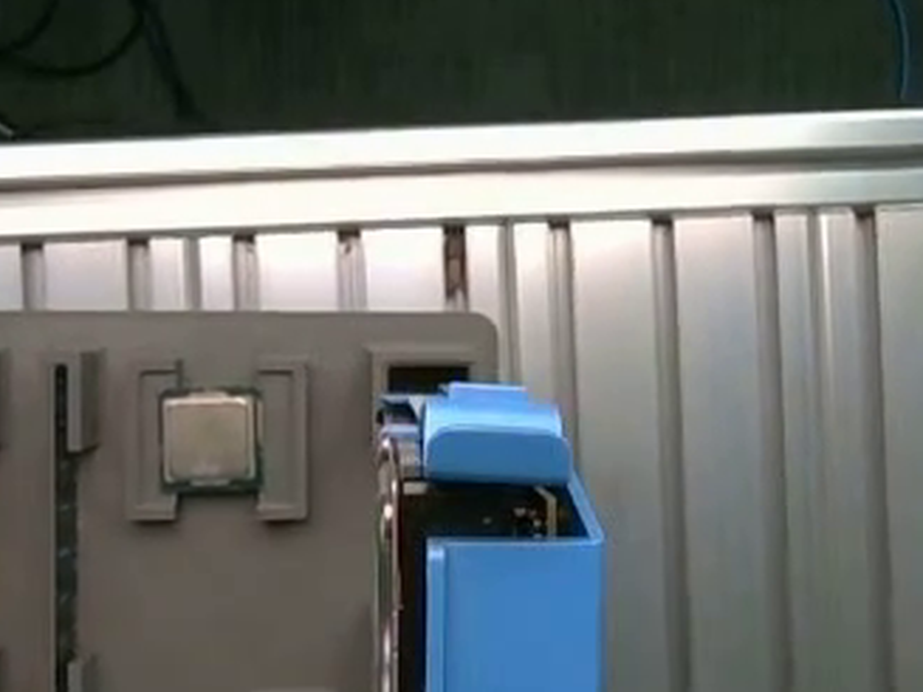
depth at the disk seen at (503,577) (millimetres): 118
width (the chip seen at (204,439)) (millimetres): 34
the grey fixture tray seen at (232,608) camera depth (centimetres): 41.3
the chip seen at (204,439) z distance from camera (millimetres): 401
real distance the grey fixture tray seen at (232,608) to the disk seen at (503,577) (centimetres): 31.4
